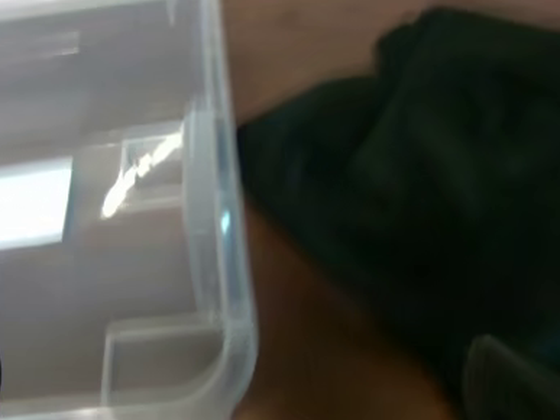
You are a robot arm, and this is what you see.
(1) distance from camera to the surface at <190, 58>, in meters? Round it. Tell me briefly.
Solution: The surface at <190, 58> has a depth from the camera of 0.34 m.
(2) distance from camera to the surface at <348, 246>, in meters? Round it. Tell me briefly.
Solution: The surface at <348, 246> has a depth from the camera of 0.29 m.
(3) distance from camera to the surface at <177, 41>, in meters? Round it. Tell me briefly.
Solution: The surface at <177, 41> has a depth from the camera of 0.33 m.
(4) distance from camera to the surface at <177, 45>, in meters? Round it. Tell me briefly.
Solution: The surface at <177, 45> has a depth from the camera of 0.33 m.
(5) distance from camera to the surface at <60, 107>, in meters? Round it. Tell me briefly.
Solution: The surface at <60, 107> has a depth from the camera of 0.35 m.
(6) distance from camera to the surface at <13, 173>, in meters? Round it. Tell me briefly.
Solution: The surface at <13, 173> has a depth from the camera of 0.36 m.
